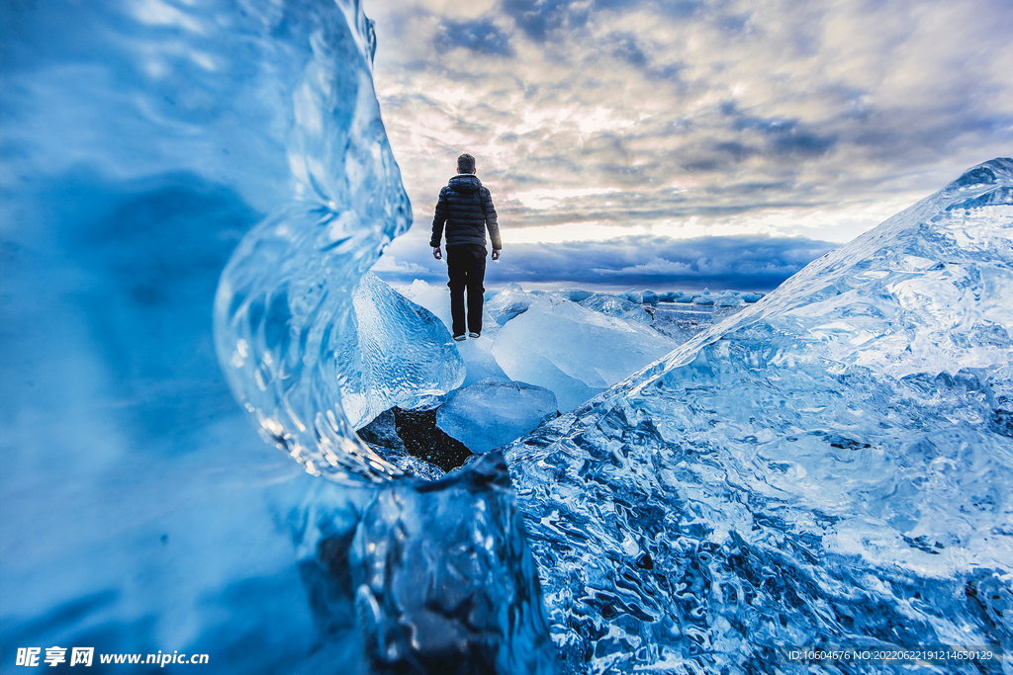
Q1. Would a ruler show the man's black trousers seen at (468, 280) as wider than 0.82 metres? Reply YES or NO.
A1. NO

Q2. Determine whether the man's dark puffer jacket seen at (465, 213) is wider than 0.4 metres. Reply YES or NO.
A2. YES

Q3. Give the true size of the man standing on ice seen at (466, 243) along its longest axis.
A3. approx. 1.83 metres

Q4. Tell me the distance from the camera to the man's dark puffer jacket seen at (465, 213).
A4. approx. 4.42 metres

